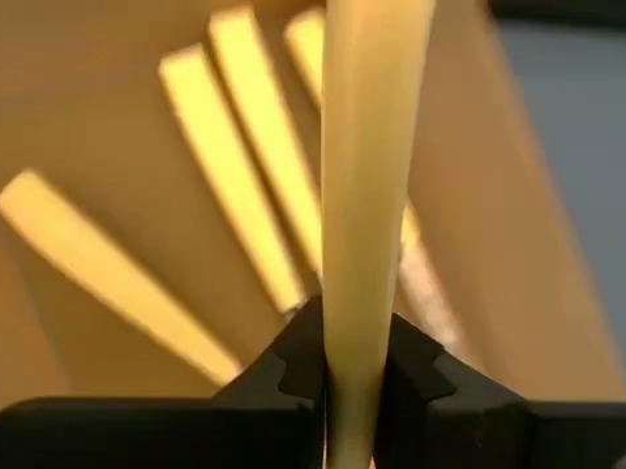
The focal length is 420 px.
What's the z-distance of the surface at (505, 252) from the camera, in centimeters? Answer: ~22.0 cm
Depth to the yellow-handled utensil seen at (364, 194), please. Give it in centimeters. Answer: ~5.8 cm
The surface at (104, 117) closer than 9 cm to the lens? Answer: no
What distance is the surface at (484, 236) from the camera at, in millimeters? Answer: ~218 mm
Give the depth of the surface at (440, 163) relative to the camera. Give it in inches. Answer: ~8.4 in
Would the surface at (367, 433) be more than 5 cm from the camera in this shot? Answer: yes
